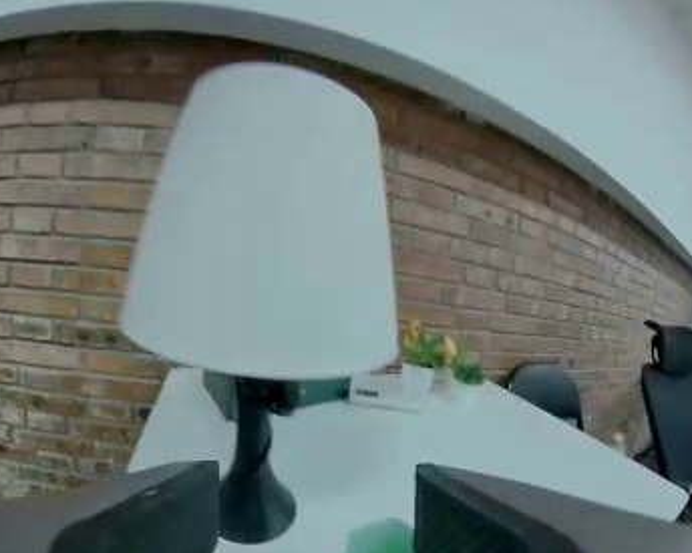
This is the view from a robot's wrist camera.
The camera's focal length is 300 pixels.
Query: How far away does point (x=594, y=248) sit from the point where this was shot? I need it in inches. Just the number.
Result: 40.5
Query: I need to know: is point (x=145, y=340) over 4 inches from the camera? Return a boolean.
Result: true
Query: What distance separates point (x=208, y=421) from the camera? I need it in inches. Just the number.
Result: 15.7
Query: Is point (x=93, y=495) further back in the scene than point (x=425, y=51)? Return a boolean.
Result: false
